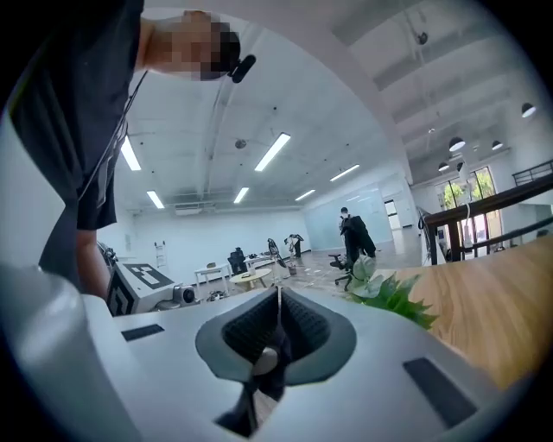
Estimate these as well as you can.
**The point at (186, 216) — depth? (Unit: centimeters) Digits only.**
455.2

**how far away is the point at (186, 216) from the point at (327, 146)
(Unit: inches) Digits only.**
225.1

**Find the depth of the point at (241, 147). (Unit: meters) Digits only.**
2.074

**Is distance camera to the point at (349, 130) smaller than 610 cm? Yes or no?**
Yes.

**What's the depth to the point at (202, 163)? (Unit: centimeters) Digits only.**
291.2

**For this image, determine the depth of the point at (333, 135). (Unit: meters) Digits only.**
3.181

